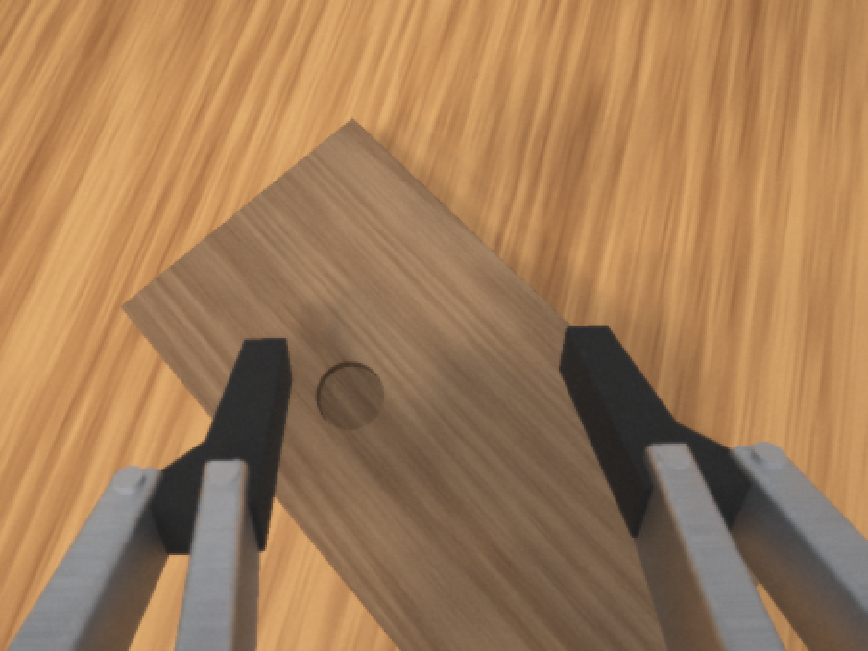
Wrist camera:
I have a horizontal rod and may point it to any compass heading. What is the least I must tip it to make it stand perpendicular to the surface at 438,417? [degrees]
90
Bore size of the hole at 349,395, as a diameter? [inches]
0.7
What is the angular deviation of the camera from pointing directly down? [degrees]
14
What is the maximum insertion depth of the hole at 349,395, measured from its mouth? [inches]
0.3
